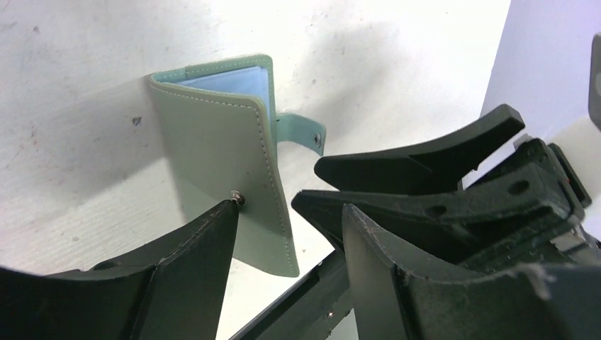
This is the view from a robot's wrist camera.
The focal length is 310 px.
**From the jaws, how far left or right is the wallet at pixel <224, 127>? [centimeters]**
Around 2.8 cm left.

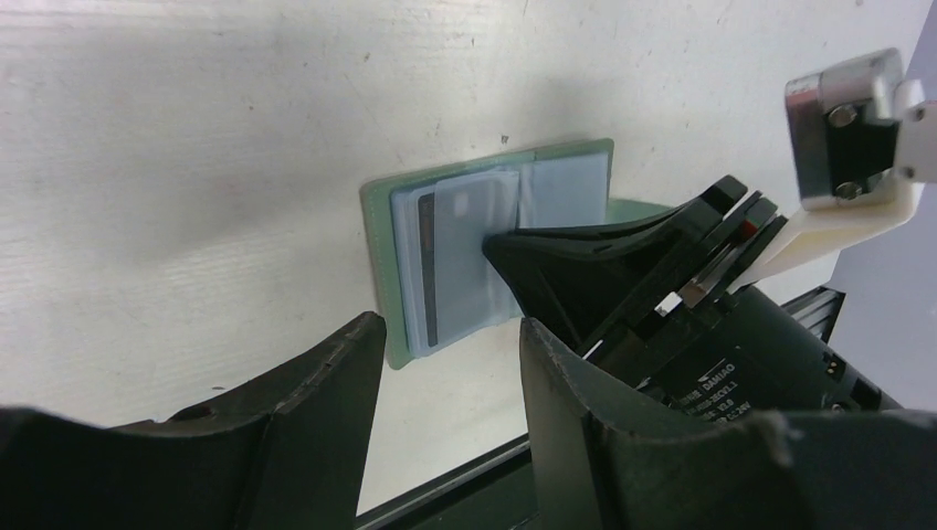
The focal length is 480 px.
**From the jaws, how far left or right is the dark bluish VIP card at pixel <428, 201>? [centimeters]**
Around 1.5 cm left.

